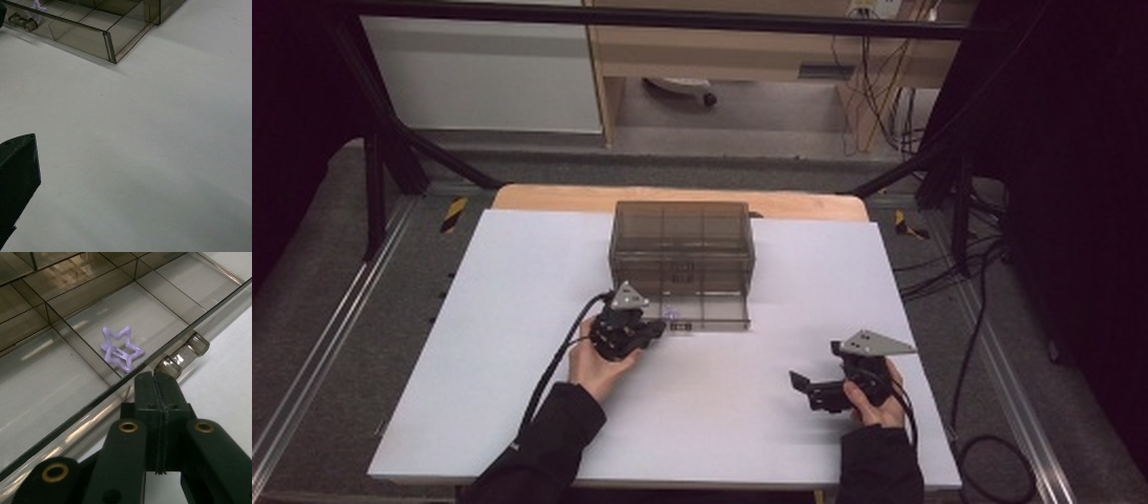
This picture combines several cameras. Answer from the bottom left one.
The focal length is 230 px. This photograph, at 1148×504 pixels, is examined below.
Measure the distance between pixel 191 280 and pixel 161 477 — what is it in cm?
15.1

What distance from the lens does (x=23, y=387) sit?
12.0 cm

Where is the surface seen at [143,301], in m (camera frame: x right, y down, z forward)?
(0.012, -0.054, 0.163)

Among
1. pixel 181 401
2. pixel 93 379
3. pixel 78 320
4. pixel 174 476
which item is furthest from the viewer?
pixel 78 320

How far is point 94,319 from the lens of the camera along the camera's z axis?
14.9 centimetres

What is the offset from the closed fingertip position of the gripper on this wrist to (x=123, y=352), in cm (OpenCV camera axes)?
(-1.3, -2.3, 2.4)

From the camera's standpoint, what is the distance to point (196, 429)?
0.066 meters

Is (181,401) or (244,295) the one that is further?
(244,295)

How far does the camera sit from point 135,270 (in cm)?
16.5

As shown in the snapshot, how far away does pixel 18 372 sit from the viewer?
0.124m

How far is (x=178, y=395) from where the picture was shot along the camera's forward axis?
80mm

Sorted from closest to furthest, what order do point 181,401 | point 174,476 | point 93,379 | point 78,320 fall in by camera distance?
point 181,401 → point 174,476 → point 93,379 → point 78,320

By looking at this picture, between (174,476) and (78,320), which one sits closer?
(174,476)

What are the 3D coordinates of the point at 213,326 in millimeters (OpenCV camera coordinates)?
(61, -35, 158)

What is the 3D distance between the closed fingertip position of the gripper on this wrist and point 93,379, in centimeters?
3.3

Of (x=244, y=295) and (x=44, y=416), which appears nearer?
(x=44, y=416)

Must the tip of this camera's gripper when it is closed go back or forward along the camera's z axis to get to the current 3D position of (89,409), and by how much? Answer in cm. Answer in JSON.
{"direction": "back", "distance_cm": 3.2}

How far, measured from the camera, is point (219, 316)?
0.531ft

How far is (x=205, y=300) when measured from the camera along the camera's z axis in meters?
0.171

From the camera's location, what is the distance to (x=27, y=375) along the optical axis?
0.124 m

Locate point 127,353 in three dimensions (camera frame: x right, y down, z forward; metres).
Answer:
(0.001, -0.015, 0.138)

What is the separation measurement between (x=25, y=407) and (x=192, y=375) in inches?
3.68

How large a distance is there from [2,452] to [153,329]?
0.362 feet

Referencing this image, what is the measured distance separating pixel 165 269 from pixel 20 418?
0.155m

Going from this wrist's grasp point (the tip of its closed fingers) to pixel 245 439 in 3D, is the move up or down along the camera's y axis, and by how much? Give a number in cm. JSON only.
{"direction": "down", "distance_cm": 2.4}

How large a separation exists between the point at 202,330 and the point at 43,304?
0.309ft

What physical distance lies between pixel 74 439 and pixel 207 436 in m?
0.067
